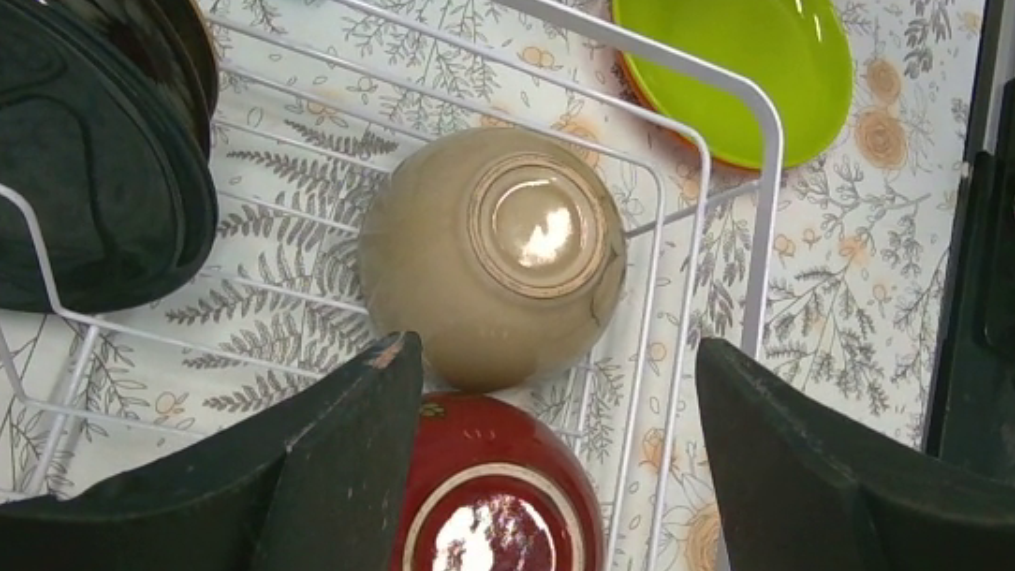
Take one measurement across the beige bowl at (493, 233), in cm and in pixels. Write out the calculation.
Physical span ≈ 9.9 cm
Opposite edges: (394, 174), (597, 337)
Span in the image = √((597 − 394)² + (337 − 174)²) = 260 px
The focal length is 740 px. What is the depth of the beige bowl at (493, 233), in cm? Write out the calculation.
Depth = focal length × physical span ÷ span in the image = 740 × 9.9 ÷ 260 = 28.2 cm
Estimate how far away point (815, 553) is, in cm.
8.0
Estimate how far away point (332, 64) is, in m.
0.33
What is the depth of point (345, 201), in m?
0.32
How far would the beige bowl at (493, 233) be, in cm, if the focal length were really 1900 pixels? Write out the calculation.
Depth = focal length × physical span ÷ span in the image = 1900 × 9.9 ÷ 260 = 72.3 cm
